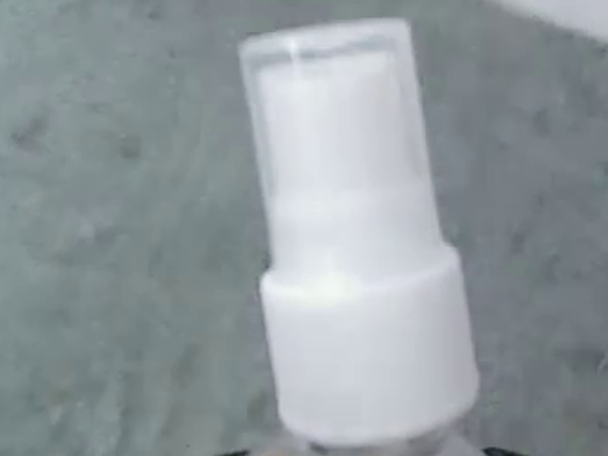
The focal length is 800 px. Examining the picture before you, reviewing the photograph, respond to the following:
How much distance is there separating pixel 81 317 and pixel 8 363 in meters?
0.035

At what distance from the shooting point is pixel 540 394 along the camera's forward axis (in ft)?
1.037

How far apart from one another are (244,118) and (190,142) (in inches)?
1.25

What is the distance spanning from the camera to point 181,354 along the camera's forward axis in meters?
0.344

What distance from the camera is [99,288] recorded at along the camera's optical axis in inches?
14.77

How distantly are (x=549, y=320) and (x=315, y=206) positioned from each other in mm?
264

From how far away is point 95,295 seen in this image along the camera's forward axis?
373 millimetres

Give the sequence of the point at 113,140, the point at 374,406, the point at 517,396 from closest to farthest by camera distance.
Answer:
the point at 374,406
the point at 517,396
the point at 113,140

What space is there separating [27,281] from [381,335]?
0.319 metres

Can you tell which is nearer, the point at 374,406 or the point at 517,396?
the point at 374,406

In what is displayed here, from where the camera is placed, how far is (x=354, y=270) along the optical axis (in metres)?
0.098

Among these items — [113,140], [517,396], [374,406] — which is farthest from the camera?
[113,140]

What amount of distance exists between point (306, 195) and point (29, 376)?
281 millimetres

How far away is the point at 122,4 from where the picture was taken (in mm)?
548

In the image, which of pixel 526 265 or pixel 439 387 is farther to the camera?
pixel 526 265

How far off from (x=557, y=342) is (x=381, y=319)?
256 mm

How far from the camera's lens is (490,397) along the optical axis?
31.8cm

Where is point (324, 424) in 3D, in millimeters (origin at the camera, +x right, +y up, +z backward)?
(2, -25, -100)

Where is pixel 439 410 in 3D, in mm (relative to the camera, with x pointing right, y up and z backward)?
(17, -23, -99)

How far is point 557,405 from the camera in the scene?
31.3cm

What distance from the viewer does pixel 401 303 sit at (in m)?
0.098

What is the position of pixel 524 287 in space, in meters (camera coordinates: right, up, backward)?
(0.098, -0.026, -0.352)
